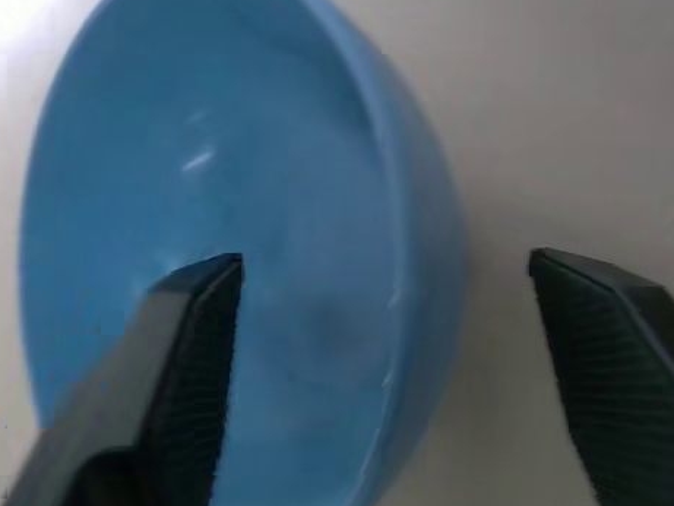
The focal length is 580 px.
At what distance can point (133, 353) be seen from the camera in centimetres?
6.9

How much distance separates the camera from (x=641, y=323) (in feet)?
0.235

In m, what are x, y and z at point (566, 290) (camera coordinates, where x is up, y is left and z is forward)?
(-0.006, -0.036, 0.089)

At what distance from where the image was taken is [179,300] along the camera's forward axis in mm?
77

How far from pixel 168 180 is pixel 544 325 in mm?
116

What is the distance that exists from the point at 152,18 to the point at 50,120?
0.148ft

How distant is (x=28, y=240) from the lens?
165 mm

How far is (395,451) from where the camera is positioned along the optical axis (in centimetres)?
8.6

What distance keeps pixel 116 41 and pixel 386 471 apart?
116 mm

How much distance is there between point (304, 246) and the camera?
0.495 ft

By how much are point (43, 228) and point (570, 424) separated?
0.147 meters

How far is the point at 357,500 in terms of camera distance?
0.300 feet

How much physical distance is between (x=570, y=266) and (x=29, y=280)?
5.78 inches

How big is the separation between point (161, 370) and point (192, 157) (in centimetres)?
10.9

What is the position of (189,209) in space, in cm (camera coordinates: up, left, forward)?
(1.3, 4.4, 17.1)

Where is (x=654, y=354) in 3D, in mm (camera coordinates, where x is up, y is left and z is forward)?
(-12, -38, 68)

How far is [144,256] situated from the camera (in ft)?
0.573

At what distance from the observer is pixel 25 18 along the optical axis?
337 mm
